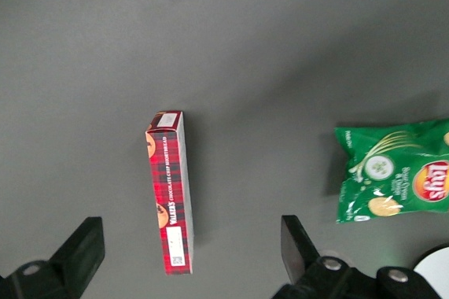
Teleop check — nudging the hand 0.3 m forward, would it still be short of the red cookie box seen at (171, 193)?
No.
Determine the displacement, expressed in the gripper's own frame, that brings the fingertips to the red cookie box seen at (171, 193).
0.042 m left, then 0.089 m down, then 0.236 m forward.
